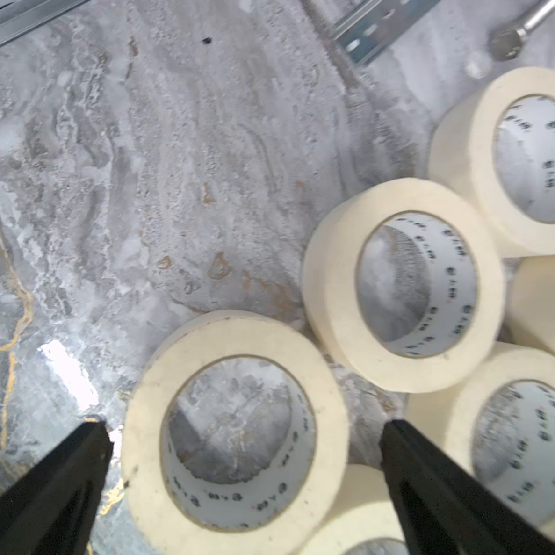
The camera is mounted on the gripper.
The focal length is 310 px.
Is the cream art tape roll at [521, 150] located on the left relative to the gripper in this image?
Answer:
No.
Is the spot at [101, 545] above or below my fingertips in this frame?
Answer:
Below.
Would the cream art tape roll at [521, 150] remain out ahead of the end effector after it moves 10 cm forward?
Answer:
Yes.
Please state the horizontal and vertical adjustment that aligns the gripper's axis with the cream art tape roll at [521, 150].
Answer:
Right: 21.6 cm / up: 5.1 cm.
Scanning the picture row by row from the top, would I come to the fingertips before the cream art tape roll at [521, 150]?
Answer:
No.
